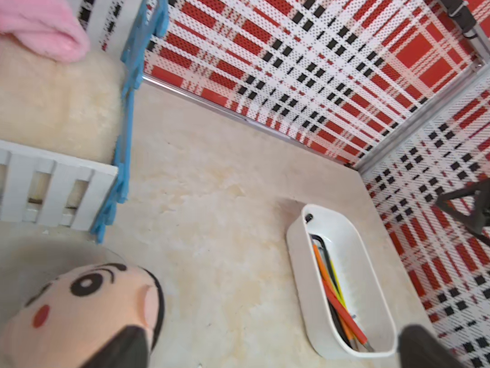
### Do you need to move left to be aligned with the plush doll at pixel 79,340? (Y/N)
Y.

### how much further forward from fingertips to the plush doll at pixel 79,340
Approx. 3.0 in.

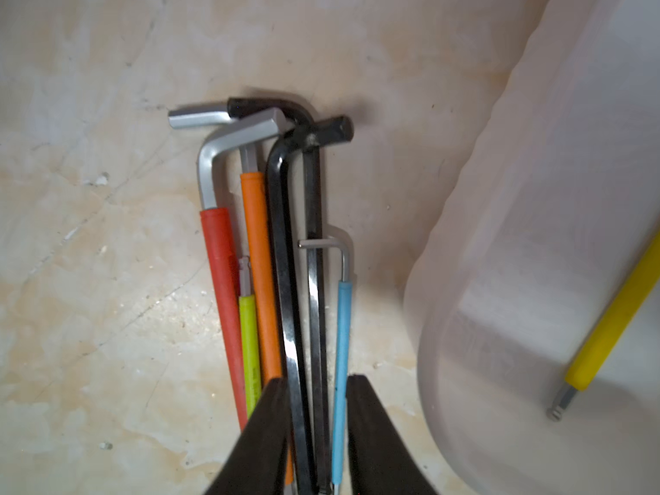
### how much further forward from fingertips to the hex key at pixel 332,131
Approx. 2.8 in.

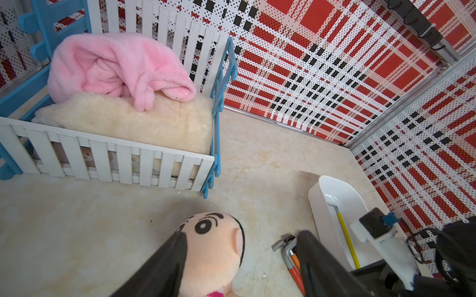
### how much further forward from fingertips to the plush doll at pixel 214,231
Approx. 3.2 in.

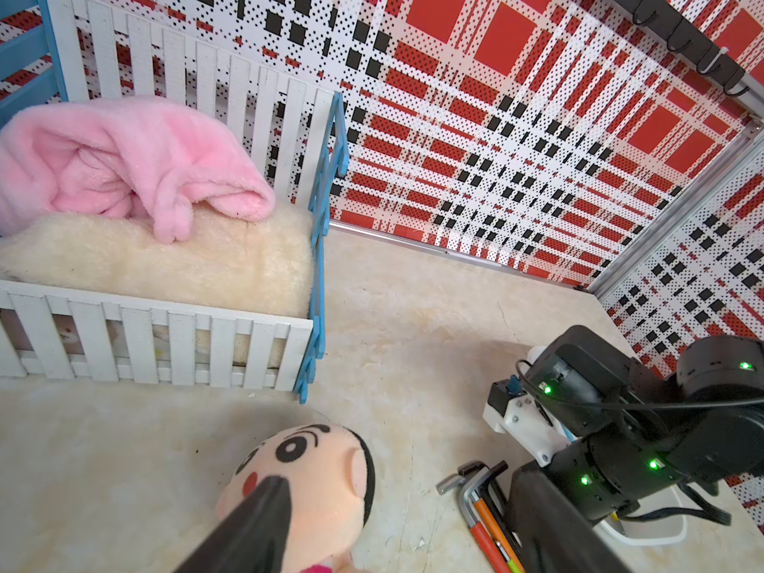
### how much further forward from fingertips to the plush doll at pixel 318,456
Approx. 4.1 in.

